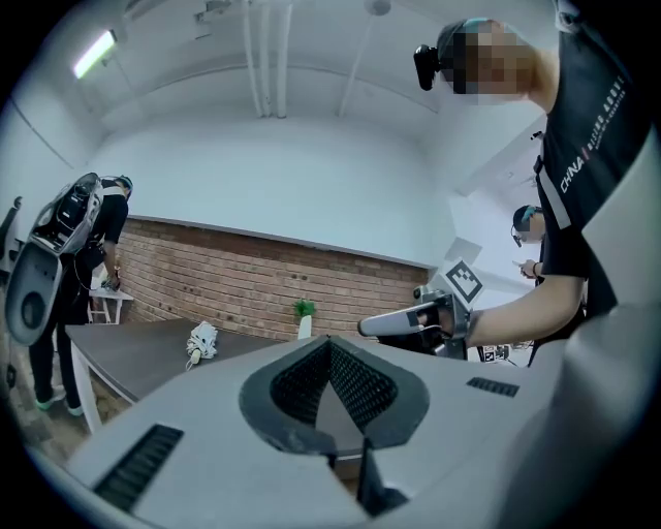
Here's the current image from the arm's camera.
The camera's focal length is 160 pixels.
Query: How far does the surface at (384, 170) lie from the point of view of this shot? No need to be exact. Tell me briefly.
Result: The surface at (384, 170) appears at a camera distance of 1.35 m.
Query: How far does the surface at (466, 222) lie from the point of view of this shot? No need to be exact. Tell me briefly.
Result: The surface at (466, 222) appears at a camera distance of 1.10 m.
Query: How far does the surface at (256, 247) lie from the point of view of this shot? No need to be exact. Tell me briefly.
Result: The surface at (256, 247) appears at a camera distance of 1.08 m.
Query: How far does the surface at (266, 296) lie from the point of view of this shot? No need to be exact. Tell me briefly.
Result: The surface at (266, 296) appears at a camera distance of 1.02 m.
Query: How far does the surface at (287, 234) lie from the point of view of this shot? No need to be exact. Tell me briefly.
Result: The surface at (287, 234) appears at a camera distance of 1.01 m.
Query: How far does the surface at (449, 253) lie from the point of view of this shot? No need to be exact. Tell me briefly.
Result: The surface at (449, 253) appears at a camera distance of 1.12 m.
